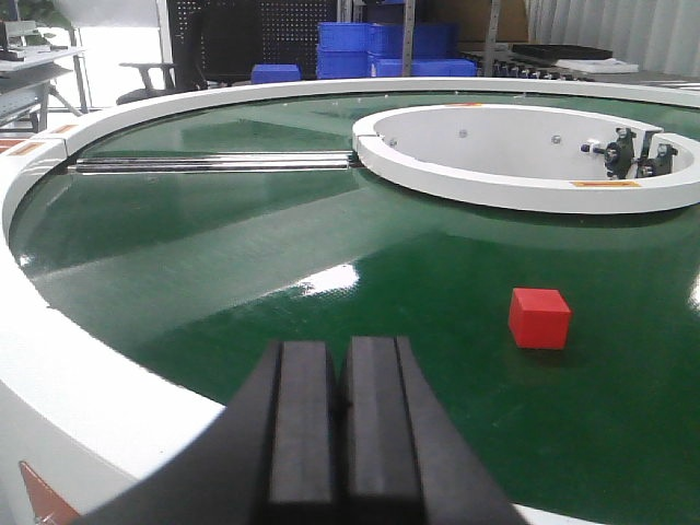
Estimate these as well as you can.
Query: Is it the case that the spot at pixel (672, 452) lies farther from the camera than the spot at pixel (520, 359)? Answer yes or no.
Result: No.
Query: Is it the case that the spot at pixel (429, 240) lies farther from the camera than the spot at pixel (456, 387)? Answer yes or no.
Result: Yes.
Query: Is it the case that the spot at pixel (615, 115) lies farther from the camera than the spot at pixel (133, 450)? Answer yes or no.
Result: Yes.
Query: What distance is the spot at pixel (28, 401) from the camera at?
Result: The depth is 30.9 centimetres.
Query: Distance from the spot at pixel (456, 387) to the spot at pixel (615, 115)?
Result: About 123.4 centimetres.
